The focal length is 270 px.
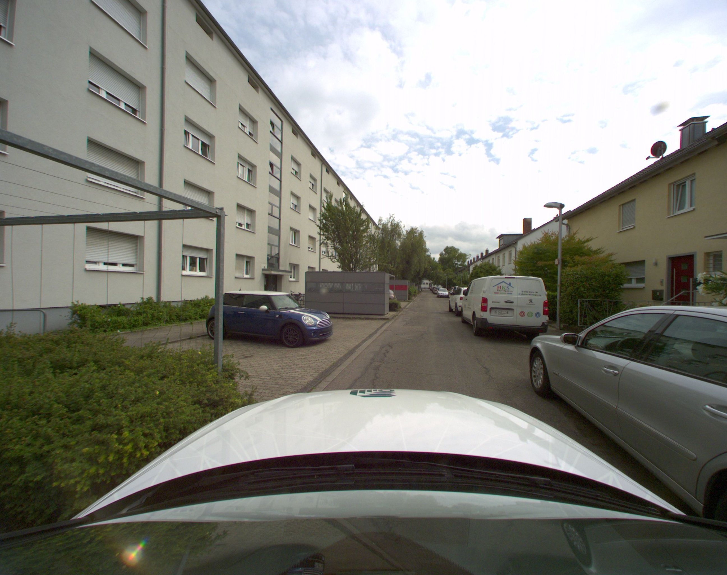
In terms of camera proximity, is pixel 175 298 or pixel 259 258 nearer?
pixel 175 298

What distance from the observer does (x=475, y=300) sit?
8664 millimetres

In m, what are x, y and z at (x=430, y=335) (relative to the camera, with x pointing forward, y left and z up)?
(8.67, -1.97, -1.54)

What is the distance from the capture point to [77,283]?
8.36 m

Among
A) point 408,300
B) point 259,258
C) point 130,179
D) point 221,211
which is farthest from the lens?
point 408,300

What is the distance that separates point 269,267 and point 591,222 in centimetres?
1940

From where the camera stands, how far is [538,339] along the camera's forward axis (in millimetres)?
4097

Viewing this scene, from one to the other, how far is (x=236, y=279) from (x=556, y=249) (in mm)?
16164

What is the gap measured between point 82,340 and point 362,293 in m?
11.8

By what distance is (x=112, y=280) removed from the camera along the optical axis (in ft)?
30.4

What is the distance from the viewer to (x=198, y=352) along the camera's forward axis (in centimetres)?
306

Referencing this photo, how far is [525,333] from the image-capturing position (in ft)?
27.5

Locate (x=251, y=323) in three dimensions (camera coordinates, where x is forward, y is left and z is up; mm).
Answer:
(7486, 3221, -1019)

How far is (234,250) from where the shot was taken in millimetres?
15100

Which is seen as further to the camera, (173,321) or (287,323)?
(173,321)

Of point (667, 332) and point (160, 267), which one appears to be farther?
point (160, 267)

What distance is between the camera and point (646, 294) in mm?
10963

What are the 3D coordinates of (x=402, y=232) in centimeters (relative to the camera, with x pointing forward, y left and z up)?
(4559, -564, 875)

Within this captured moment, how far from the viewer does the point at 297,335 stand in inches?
281

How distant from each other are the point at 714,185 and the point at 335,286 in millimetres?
14437

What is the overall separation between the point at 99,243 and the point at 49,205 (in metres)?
1.66

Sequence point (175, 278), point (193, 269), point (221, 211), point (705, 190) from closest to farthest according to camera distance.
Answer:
point (221, 211)
point (705, 190)
point (175, 278)
point (193, 269)

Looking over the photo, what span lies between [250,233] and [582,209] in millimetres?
18993
